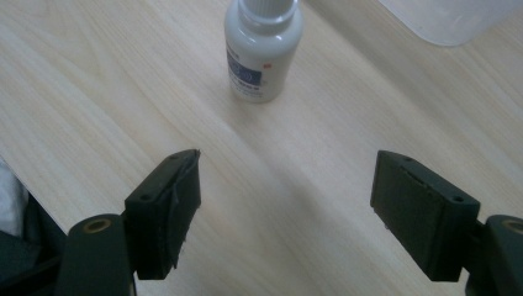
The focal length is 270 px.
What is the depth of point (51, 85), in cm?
13.9
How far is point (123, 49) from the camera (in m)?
0.146
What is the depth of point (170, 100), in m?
0.143
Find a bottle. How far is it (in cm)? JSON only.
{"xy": [262, 52], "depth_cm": 9.8}
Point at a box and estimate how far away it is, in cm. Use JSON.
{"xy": [449, 21], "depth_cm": 16.8}
